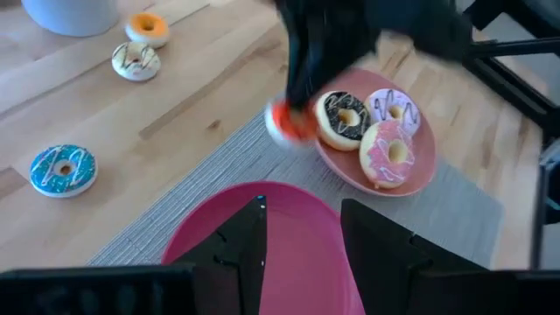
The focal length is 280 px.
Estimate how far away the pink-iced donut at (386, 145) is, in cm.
34.4
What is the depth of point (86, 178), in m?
0.255
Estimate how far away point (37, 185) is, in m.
0.240
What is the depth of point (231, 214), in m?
0.290
